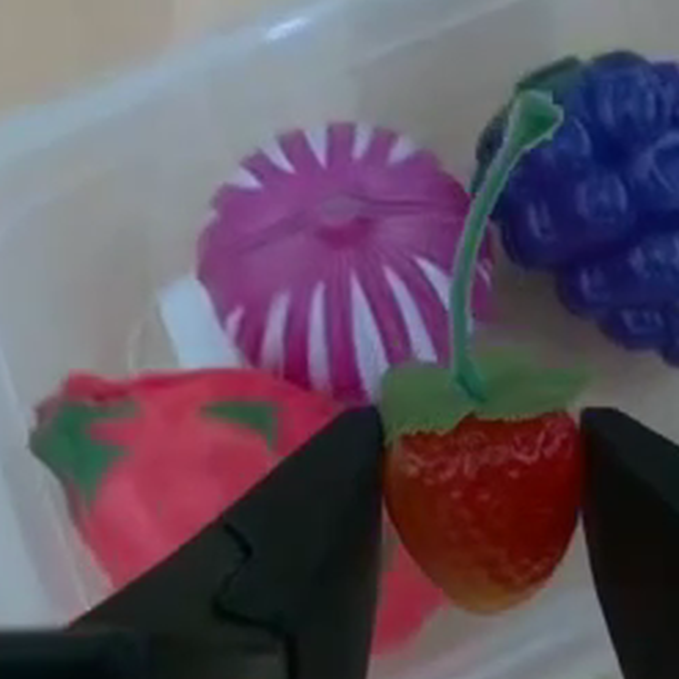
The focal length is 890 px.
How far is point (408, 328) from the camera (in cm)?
15.3
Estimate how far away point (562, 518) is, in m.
0.099
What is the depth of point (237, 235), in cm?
16.2
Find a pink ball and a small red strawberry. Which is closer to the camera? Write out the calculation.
Pink ball: pixel (328, 237), depth ≈ 15.6 cm
Small red strawberry: pixel (482, 479), depth ≈ 9.6 cm
Compare the depths: 9.6 < 15.6
Closer: small red strawberry
